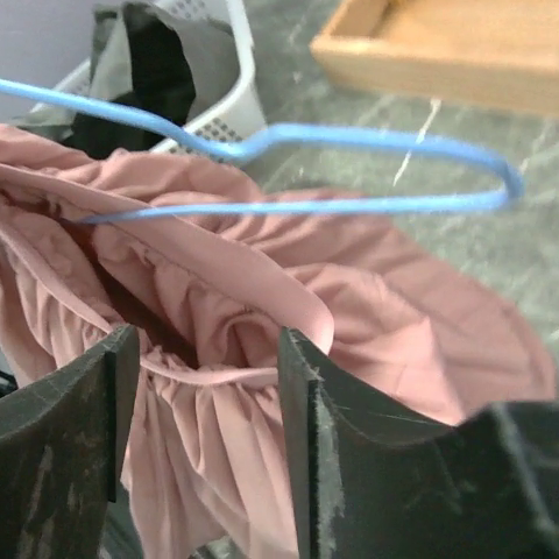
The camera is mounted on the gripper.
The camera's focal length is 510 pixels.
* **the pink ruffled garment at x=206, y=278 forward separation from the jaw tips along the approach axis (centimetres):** 10.4
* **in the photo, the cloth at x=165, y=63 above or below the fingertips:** above
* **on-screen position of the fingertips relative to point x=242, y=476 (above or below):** above
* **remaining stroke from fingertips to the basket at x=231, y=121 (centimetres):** 32.7
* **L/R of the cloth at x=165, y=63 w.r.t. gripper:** left
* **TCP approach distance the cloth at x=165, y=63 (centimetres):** 40.8
